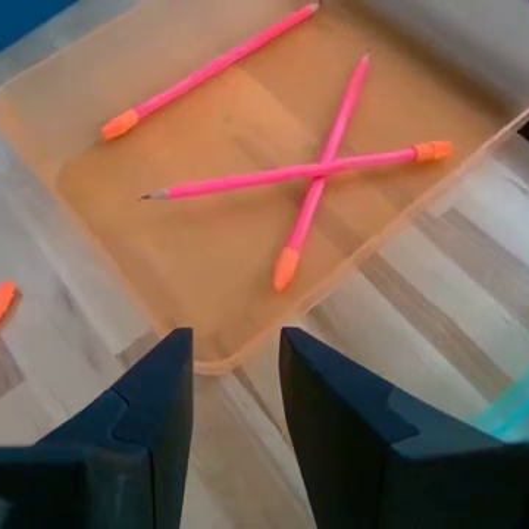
1. How far do the arm's fingertips sit from the orange bin at (482, 88) (cm)? Number only.
28.2
